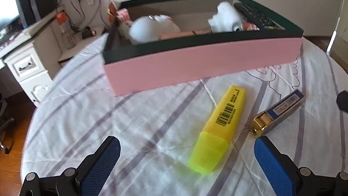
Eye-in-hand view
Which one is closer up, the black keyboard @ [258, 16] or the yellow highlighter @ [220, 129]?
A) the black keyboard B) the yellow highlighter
B
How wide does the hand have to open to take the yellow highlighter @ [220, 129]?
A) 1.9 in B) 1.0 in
B
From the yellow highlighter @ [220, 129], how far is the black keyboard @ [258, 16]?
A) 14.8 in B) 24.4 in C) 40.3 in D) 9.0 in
D
